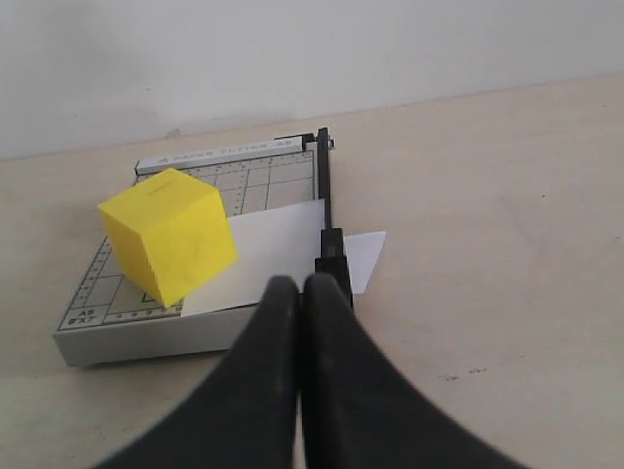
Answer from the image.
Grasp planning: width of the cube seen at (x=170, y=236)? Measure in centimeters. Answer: Just about 8.5 centimeters.
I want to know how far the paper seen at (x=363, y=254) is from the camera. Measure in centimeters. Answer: About 46.1 centimeters.
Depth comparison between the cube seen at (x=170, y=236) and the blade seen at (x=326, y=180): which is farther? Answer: The more distant is the blade.
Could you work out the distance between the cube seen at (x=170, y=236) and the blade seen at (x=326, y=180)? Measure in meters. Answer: Approximately 0.159 meters.
